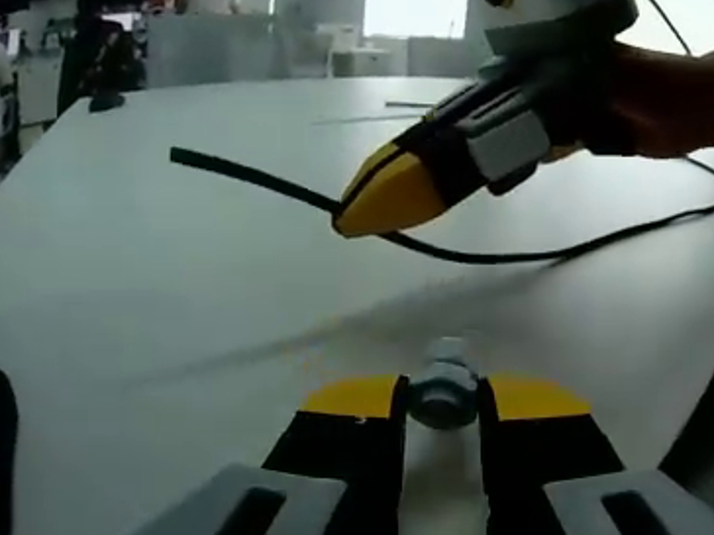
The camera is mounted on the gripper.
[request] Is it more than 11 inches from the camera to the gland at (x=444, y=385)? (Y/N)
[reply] N
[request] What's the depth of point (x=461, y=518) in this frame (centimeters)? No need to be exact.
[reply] 12 centimeters, roughly.
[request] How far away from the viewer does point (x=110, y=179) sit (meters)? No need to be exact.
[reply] Roughly 0.38 meters from the viewpoint.
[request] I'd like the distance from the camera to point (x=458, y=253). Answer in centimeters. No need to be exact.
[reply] 26 centimeters from the camera.
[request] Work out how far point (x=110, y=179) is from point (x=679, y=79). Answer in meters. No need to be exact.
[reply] The distance is about 0.49 meters.
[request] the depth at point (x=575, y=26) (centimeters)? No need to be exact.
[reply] Looks like 14 centimeters.
